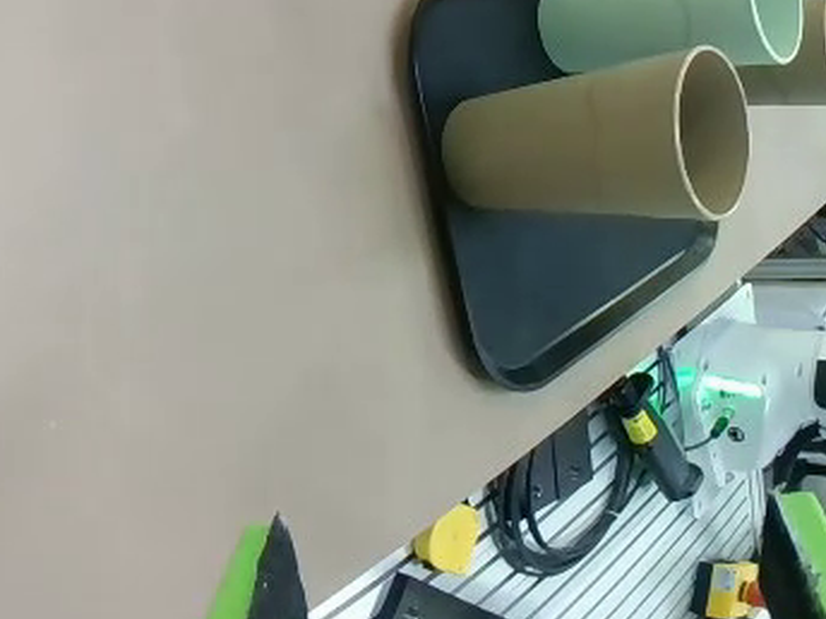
In the real world, how long is the brown cup at (644, 137)?
17 cm
I'm wondering whether the brown cup at (644, 137) is less wide than 4.2 cm.
Nope
Need the farther of the black tray and the brown cup at (644, 137) from the camera.
The black tray
